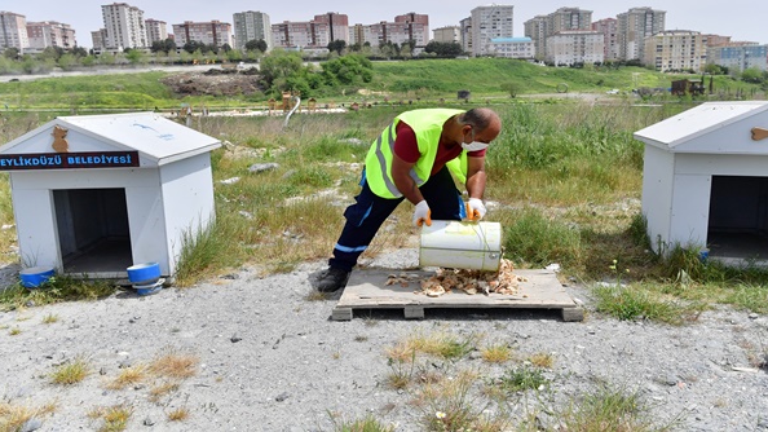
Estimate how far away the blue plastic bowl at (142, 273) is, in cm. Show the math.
Edges: (127, 276), (161, 271)
True span ≈ 26.2 cm
Span in the image = √((161 − 127)² + (276 − 271)²) = 34 px
Focal length ≈ 550 px
Depth = focal length × true span ÷ span in the image = 550 × 26.2 ÷ 34 = 423.8 cm
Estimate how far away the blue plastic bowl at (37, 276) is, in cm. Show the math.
Edges: (19, 279), (54, 274)
True span ≈ 27.6 cm
Span in the image = √((54 − 19)² + (279 − 274)²) = 35 px
Depth = focal length × true span ÷ span in the image = 550 × 27.6 ÷ 35 = 433.7 cm
